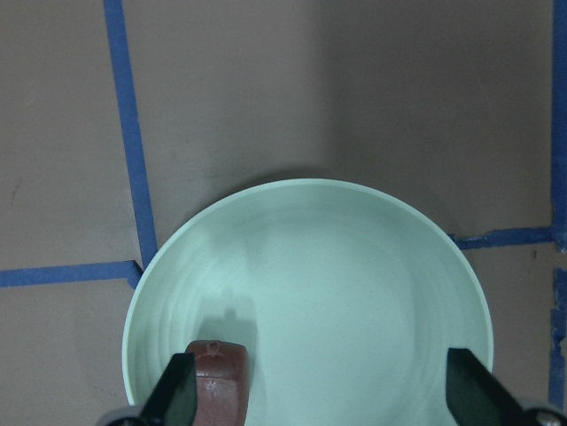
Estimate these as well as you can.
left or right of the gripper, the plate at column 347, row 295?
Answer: Right
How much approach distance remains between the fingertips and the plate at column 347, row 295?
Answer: 7.8 centimetres
